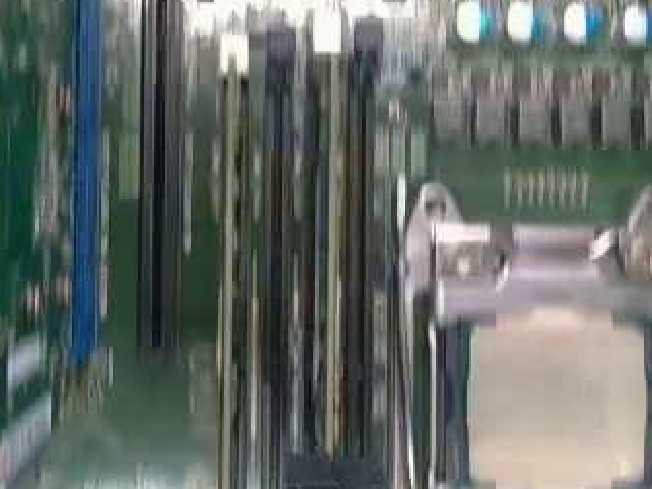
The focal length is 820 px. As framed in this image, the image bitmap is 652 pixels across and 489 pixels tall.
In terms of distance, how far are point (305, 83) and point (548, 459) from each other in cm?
10.8

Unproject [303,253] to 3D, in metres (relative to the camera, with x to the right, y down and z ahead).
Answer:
(-0.006, 0.002, 0.201)

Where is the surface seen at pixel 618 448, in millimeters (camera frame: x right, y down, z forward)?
(70, 49, 204)

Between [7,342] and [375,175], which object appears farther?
[375,175]

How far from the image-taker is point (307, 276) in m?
0.201

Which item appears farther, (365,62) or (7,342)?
(365,62)

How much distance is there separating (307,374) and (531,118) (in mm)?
83

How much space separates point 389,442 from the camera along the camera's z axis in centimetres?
20.4

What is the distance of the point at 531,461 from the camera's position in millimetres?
203

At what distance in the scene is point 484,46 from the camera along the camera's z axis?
20.3 centimetres

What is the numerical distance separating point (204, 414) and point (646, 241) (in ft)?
0.382

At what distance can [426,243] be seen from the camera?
20.3 centimetres

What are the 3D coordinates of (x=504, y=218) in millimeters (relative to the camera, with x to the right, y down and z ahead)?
(44, -7, 205)

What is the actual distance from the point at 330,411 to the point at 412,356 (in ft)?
0.079

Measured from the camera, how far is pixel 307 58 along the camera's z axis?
19.6 cm

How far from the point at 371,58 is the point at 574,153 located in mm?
58

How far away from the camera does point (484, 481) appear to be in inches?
7.98

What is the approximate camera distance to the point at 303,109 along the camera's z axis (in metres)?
0.197

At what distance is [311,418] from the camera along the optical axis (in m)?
0.202

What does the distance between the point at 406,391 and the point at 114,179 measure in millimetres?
88
